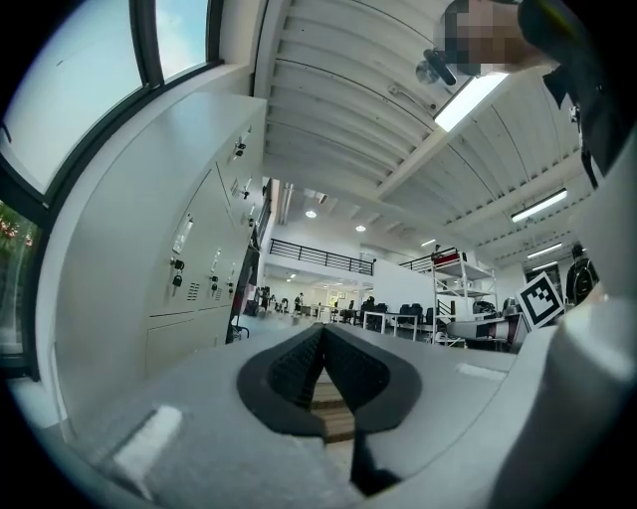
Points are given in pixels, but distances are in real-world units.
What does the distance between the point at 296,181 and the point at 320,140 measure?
0.643 meters

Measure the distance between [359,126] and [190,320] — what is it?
2091mm

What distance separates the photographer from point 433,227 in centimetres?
255.8

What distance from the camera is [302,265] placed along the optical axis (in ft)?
18.224

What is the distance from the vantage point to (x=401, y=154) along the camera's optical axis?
1577 mm

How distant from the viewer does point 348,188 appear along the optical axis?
2.052 metres

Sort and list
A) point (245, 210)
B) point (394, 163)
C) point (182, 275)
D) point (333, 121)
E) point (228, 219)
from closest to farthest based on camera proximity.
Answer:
point (182, 275) < point (228, 219) < point (245, 210) < point (333, 121) < point (394, 163)

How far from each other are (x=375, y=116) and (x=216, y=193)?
1731 mm

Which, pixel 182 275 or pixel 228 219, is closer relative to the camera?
pixel 182 275

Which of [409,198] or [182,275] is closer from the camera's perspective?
[182,275]

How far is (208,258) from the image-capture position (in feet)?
1.602

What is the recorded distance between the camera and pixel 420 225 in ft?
8.215

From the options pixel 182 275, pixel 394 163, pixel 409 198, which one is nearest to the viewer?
pixel 182 275

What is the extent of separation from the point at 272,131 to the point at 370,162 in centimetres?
133.8

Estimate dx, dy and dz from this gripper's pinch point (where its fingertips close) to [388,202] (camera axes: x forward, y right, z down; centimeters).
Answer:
(213.5, 108.4, -83.6)

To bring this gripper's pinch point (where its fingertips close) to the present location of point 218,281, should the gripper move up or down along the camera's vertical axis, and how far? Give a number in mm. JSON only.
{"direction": "down", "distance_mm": 96}

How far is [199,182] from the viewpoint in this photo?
12.38 inches

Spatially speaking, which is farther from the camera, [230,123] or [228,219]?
[228,219]

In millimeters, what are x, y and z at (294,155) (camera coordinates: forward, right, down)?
(1868, -369, -1323)

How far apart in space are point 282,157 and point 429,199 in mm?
2458

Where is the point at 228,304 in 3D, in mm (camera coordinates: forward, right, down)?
(876, -611, 358)

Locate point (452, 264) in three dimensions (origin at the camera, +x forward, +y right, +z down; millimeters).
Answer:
(2015, 2167, 235)

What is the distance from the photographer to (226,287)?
775 mm

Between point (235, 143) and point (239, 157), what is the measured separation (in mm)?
84

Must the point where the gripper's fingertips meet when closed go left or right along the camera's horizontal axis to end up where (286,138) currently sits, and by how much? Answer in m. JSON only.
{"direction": "left", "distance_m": 0.448}

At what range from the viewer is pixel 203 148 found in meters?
0.320

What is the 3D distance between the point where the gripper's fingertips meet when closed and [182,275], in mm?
456
